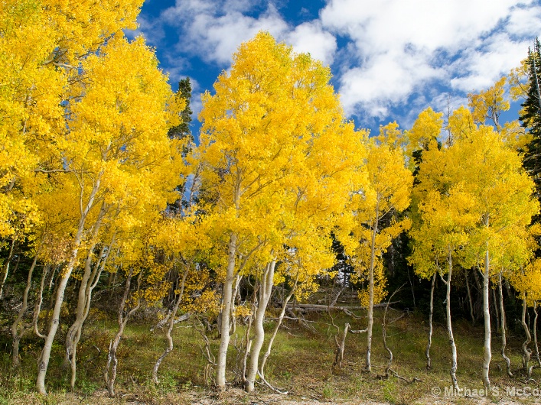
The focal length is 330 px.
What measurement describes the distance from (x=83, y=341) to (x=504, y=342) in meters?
16.4

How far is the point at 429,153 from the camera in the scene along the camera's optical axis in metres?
19.3

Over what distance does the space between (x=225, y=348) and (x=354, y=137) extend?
7187 millimetres

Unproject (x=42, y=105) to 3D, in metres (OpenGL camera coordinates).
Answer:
(-4.82, 2.05, -7.07)

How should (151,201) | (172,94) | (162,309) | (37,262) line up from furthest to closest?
1. (162,309)
2. (37,262)
3. (172,94)
4. (151,201)

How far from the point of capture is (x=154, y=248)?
10.5 meters

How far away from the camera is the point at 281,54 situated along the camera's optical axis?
34.1 feet

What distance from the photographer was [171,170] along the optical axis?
11.3 meters

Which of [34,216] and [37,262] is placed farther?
[37,262]

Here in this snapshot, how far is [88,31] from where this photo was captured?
30.8ft

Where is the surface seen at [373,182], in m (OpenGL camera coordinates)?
(4.68, 0.92, -14.75)

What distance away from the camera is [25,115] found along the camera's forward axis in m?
6.56

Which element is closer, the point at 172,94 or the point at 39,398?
the point at 39,398

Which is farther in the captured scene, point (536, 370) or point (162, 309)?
point (162, 309)

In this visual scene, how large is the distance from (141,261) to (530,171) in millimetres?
17783

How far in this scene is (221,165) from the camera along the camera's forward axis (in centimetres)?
1026

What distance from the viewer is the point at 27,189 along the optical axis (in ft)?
27.9

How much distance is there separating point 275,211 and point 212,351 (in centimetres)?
902

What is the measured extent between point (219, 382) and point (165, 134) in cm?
727

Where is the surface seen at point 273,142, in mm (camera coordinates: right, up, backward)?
(90, 1675, -9149)

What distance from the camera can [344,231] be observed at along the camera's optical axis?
1013 centimetres

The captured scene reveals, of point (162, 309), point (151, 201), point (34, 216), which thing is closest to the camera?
point (34, 216)

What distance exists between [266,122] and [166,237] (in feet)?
14.1
